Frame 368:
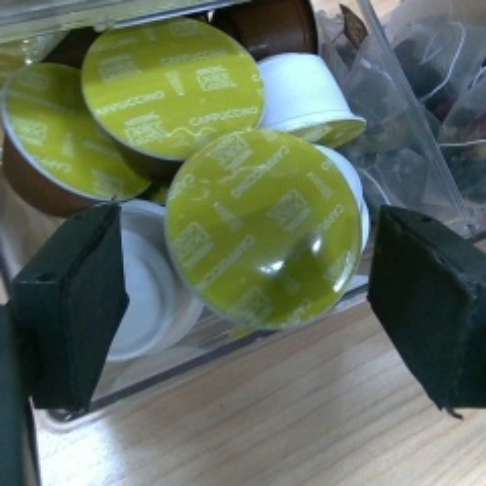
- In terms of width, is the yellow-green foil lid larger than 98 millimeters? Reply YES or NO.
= NO
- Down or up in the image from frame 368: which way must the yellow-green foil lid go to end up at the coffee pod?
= up
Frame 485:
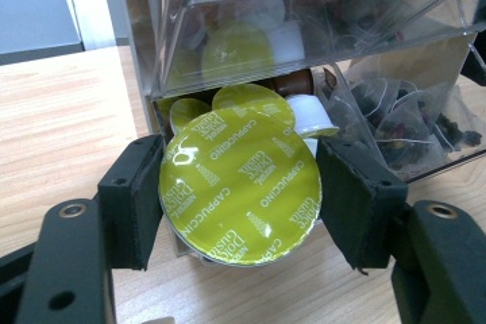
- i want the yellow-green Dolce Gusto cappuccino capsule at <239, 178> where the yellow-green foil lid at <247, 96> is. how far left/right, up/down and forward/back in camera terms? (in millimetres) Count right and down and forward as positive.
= [11, -46, 99]
